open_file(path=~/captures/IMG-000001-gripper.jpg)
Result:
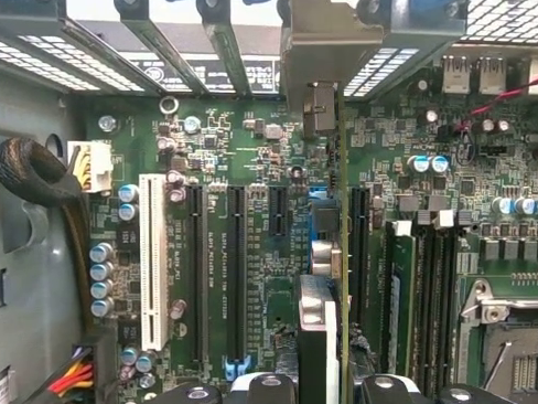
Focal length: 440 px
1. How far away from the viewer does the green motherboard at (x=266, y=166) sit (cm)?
22.2 cm
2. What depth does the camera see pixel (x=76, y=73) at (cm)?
17.2 cm
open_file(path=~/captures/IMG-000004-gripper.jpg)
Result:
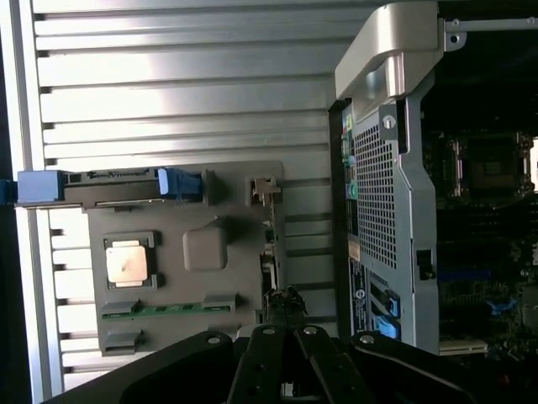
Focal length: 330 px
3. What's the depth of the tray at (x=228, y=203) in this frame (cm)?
37.3 cm
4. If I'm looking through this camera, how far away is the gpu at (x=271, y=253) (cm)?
30.9 cm
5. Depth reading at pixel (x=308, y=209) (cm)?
38.0 cm
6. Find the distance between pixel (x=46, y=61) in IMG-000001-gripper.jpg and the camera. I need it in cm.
15.2 cm
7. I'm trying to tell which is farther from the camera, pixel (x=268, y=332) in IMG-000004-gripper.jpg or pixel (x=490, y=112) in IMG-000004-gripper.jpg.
pixel (x=490, y=112) in IMG-000004-gripper.jpg
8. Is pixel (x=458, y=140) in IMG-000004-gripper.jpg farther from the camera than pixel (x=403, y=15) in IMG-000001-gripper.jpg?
yes
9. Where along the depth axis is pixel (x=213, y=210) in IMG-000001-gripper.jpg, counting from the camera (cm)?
22.3 cm
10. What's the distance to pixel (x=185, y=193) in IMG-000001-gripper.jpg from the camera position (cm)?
21.6 cm
